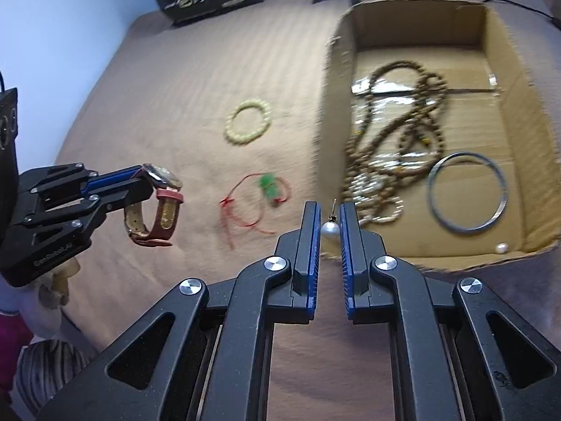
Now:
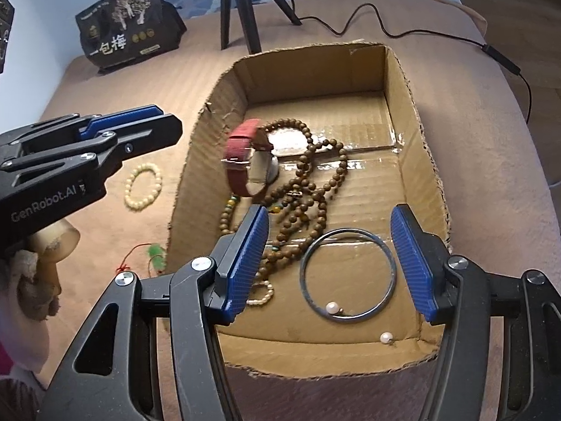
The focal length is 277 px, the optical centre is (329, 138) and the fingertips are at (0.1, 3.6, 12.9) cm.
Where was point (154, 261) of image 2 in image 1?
[267, 190]
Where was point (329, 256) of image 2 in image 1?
[451, 176]
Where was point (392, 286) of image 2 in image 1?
[504, 202]
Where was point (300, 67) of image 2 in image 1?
[410, 18]
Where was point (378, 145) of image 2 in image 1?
[481, 87]
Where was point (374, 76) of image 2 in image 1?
[471, 31]
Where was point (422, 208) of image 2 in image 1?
[527, 136]
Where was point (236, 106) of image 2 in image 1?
[352, 46]
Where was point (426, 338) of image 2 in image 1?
[529, 249]
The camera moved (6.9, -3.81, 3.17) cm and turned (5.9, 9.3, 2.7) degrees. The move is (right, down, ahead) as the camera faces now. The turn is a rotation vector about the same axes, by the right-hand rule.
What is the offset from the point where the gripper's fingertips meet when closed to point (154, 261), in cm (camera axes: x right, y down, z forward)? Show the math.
Same point in image 1: (267, 190)
Lens distortion: too large to triangulate
Estimated depth: about 20.5 cm
Right of the camera: about -16.6 cm
Down from the camera: about 11.7 cm
From the fingertips = (right, down, depth) - fingertips = (-16.6, 11.7, 20.5) - (0.1, 3.6, 12.9) = (-16.7, 8.1, 7.6) cm
Between the fingers? no
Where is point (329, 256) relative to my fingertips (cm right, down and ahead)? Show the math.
Same point in image 1: (451, 176)
Lens distortion: too large to triangulate
Estimated depth: about 19.5 cm
Right of the camera: about 0.0 cm
Down from the camera: about 8.9 cm
From the fingertips = (right, down, depth) - fingertips = (0.0, 8.9, 19.5) - (0.1, 3.6, 12.9) = (-0.1, 5.3, 6.6) cm
Between the fingers? no
